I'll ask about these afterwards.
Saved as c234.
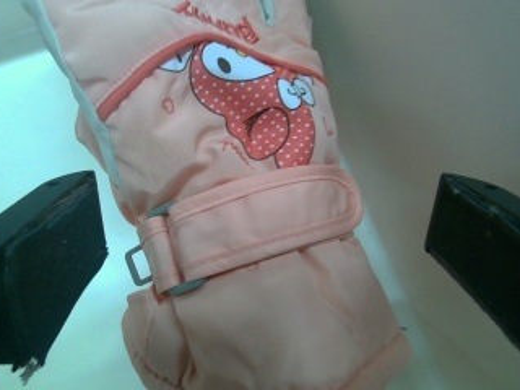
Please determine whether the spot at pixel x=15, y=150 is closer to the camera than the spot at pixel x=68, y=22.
No

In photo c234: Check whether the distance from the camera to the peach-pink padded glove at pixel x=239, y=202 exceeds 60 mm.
Yes

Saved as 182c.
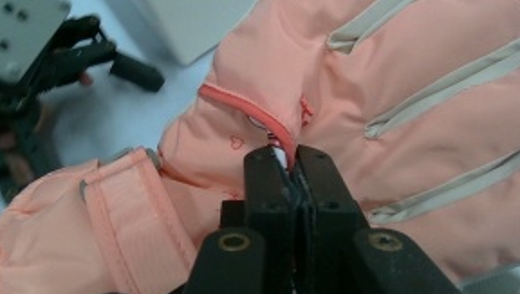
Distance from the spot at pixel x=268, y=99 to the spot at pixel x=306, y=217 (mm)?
39

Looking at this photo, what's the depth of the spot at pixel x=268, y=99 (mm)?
108

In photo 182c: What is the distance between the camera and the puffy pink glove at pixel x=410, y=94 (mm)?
109

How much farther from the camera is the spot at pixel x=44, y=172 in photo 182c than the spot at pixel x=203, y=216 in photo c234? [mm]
148

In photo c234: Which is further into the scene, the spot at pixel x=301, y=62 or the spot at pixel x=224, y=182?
spot at pixel x=301, y=62

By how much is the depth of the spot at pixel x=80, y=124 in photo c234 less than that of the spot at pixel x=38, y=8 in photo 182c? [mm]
125

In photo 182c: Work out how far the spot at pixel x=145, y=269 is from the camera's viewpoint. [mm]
96

